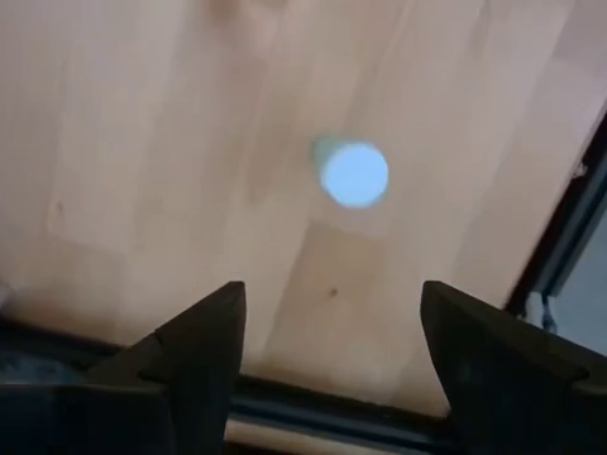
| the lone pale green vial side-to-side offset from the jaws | right by 1.5 centimeters |
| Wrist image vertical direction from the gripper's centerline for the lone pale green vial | up |
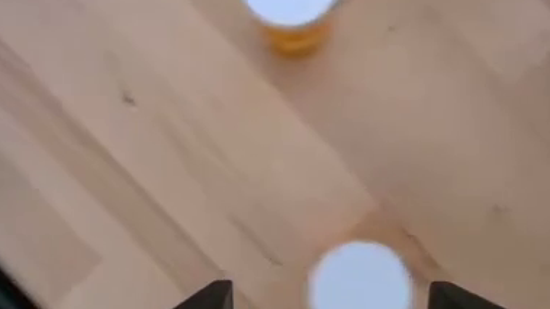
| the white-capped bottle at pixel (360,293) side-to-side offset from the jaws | right by 1.9 centimeters |
